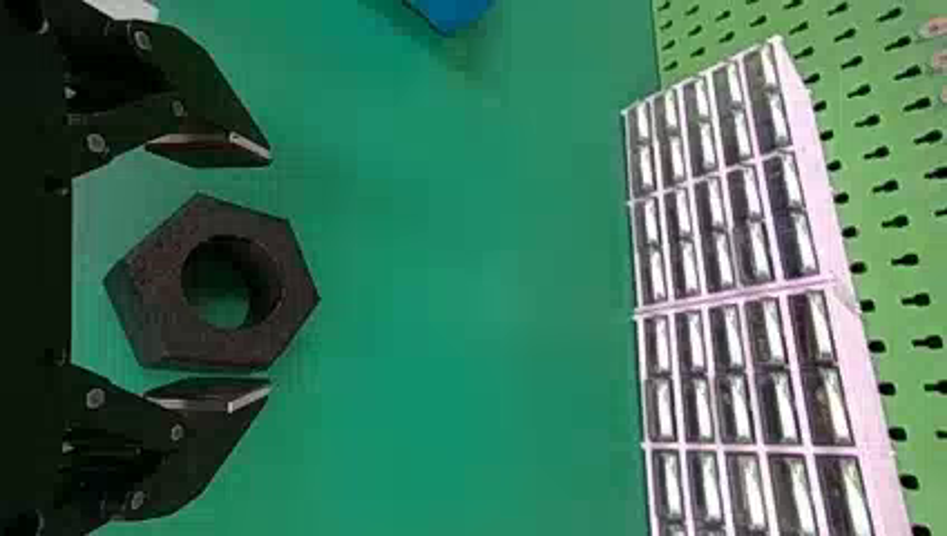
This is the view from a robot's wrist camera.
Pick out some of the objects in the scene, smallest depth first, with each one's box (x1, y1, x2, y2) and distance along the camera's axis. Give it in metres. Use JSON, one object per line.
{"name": "green pegboard", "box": [74, 0, 657, 536], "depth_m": 0.418}
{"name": "white tray with metal bars", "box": [623, 38, 911, 536], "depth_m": 0.505}
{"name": "green pegboard", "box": [654, 0, 947, 536], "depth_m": 0.658}

